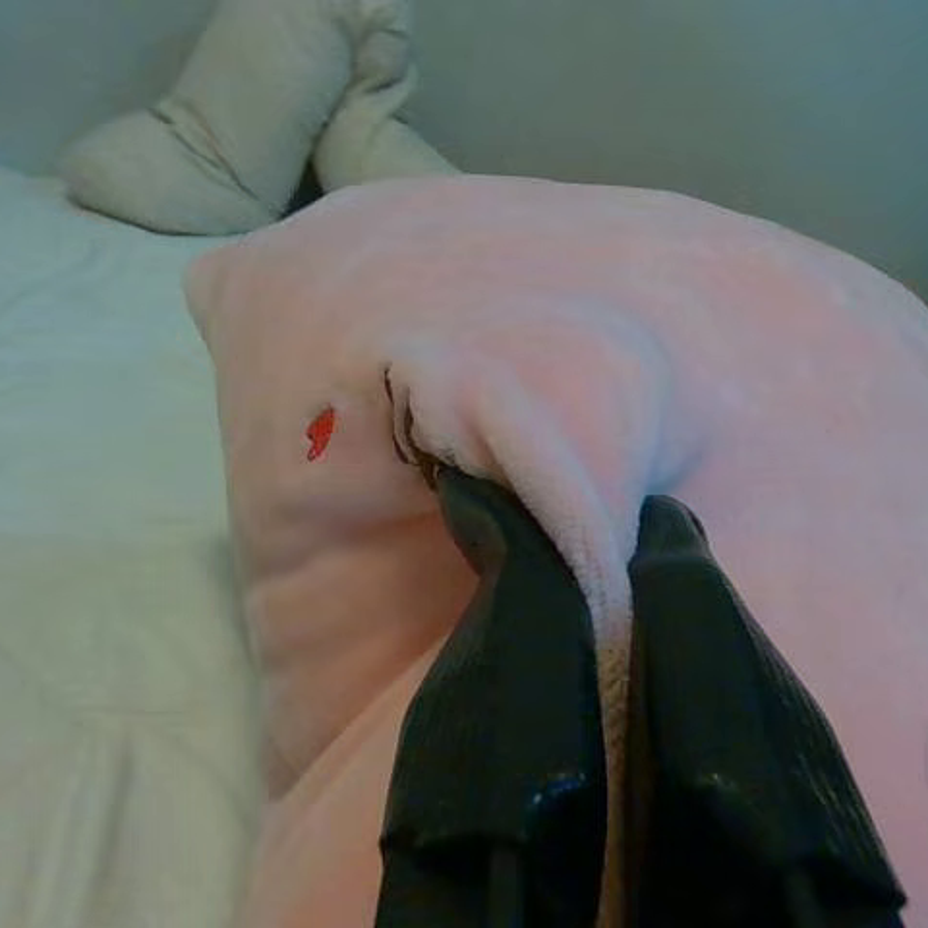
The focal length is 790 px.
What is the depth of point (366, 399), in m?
0.129
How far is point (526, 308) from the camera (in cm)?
12.8
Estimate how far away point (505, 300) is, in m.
0.134
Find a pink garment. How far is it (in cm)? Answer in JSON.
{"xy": [590, 347], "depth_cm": 11.0}
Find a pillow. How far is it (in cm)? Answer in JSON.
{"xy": [209, 163], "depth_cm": 89.3}
